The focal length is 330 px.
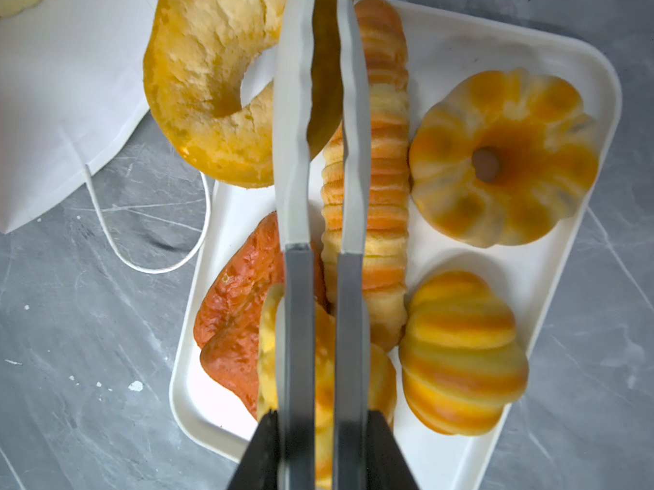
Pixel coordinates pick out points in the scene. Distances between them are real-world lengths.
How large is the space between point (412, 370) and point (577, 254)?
0.398 feet

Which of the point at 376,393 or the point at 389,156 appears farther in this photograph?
the point at 389,156

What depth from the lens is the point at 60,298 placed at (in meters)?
0.27

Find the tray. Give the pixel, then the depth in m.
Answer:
[461, 38], 0.199 m

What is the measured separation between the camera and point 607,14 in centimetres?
18.9

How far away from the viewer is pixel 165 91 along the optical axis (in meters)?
0.13

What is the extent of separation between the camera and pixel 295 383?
0.08 meters

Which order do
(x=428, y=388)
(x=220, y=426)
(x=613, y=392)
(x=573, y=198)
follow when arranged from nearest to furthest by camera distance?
(x=573, y=198) < (x=428, y=388) < (x=613, y=392) < (x=220, y=426)

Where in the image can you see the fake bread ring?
(205, 89)

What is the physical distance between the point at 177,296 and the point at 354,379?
0.692ft

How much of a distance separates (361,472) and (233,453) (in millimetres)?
212

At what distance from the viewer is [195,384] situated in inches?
9.89

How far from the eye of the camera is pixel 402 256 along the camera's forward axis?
0.20 metres

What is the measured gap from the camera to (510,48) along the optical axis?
195 mm

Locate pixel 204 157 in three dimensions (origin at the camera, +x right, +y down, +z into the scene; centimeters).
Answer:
(-5.1, -3.4, 13.3)

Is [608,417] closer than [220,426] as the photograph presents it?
Yes

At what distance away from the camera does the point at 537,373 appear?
212 millimetres

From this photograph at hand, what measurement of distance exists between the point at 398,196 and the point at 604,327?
0.485 feet

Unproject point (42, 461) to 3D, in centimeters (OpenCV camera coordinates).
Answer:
(-25.8, 18.3, 28.9)
